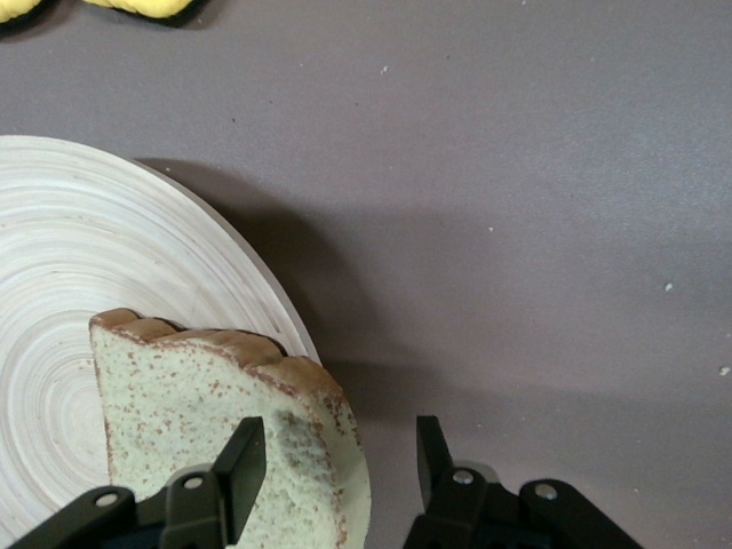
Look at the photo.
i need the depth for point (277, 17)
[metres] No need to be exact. about 0.20 metres
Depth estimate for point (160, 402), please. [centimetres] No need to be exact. about 19 centimetres
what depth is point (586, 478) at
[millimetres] about 201 millimetres
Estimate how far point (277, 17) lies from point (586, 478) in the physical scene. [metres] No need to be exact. about 0.25 metres
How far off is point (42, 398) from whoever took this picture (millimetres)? about 243 millimetres
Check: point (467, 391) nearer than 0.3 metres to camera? yep
